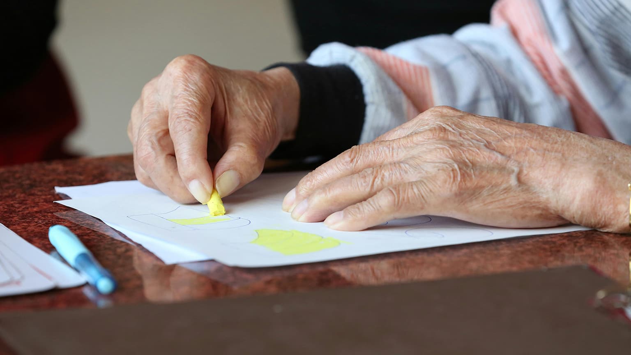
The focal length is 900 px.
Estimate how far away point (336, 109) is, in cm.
69.0
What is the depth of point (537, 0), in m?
0.750
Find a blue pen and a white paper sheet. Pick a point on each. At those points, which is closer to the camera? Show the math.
Blue pen: at (81, 258), depth ≈ 43.1 cm
White paper sheet: at (274, 225), depth ≈ 50.8 cm
Compare the depths: 43.1 < 50.8
Closer to the camera: blue pen
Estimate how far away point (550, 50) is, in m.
0.722
